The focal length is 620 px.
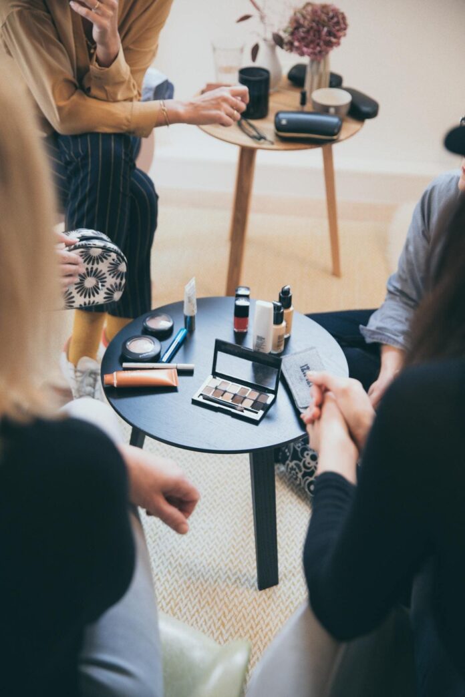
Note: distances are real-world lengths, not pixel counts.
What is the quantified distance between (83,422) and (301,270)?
181cm

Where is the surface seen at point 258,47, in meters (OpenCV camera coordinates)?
(0.09, -1.00, 2.07)

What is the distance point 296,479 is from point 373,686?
0.83 metres

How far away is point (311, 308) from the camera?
207cm

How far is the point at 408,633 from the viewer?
27.4 inches

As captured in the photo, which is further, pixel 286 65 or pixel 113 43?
pixel 286 65

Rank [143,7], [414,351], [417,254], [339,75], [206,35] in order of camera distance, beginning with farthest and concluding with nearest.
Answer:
[206,35]
[339,75]
[143,7]
[417,254]
[414,351]

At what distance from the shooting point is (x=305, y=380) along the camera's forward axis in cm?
119

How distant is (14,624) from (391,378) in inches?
35.3

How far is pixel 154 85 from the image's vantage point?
1.86 meters

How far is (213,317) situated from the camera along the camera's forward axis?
1.36 meters

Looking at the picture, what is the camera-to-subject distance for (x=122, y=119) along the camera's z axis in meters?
1.55

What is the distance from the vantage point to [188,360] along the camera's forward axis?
125 cm

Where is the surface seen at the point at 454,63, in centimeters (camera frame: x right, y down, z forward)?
(87, -112, 244)

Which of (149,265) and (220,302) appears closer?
(220,302)

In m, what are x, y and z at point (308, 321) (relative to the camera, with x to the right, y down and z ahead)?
(0.17, -0.06, 1.37)

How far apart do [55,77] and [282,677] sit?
4.51 ft

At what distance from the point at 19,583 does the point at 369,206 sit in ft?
7.98

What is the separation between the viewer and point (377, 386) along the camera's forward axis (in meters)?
1.25

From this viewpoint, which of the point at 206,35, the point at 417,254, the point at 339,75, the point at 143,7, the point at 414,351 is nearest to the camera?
the point at 414,351

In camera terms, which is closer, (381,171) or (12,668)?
(12,668)

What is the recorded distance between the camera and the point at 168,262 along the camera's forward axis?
229cm

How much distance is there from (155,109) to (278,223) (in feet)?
3.47
